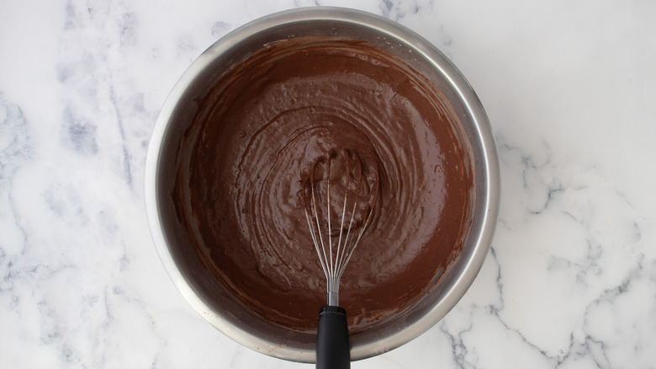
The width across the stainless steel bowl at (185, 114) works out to 260 mm.
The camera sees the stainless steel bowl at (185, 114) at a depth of 446 mm.
